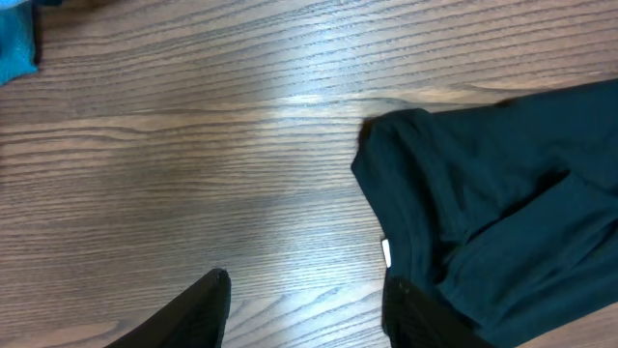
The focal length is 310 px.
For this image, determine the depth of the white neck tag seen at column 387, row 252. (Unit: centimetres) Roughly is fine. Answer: Estimated at 27 centimetres.
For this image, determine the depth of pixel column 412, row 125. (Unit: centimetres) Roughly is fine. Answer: Estimated at 24 centimetres.
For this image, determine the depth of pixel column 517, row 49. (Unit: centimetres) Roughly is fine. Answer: Estimated at 24 centimetres.
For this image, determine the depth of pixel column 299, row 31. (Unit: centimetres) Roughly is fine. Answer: Estimated at 22 centimetres.
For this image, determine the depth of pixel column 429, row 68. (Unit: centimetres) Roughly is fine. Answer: Estimated at 24 centimetres.
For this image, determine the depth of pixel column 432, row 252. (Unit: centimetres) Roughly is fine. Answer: Estimated at 27 centimetres.
